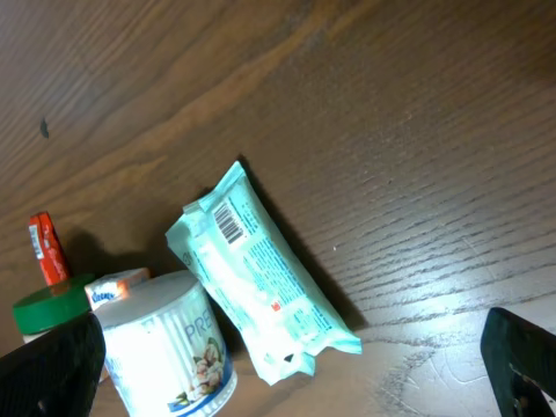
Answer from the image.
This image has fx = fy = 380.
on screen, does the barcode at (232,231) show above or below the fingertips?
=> The barcode at (232,231) appears above the fingertips in the 2D image.
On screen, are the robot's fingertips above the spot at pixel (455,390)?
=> Yes.
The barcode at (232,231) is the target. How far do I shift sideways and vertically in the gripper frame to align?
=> Go 34 millimeters left and 38 millimeters down.
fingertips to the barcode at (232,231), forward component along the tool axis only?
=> About 132 millimeters along the axis.
